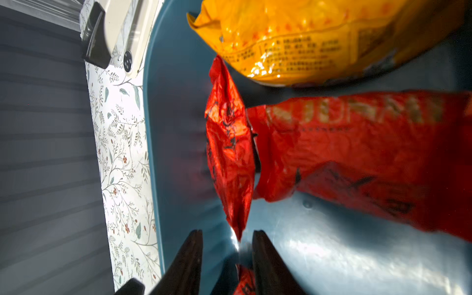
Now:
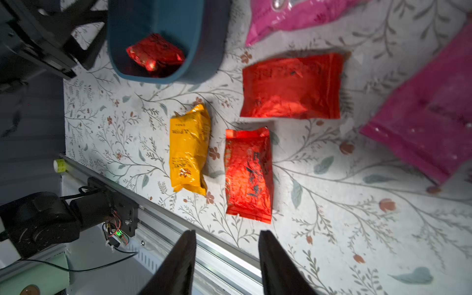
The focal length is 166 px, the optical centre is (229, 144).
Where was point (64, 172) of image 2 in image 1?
out of view
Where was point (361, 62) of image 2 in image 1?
out of view
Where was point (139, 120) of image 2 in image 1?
out of view
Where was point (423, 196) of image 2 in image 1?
out of view
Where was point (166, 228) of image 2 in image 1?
out of view
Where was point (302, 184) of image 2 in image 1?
out of view
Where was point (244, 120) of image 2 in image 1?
out of view
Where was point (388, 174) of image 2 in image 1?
out of view
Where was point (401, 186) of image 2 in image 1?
out of view
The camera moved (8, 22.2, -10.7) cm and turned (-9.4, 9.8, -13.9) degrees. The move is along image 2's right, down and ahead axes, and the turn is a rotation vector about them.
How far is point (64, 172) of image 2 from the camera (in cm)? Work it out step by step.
Same point in image 1: out of view, so can't triangulate
Estimated depth ≈ 51.5 cm
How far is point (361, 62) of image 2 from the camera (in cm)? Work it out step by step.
Same point in image 1: out of view, so can't triangulate
Estimated depth ≈ 15.2 cm
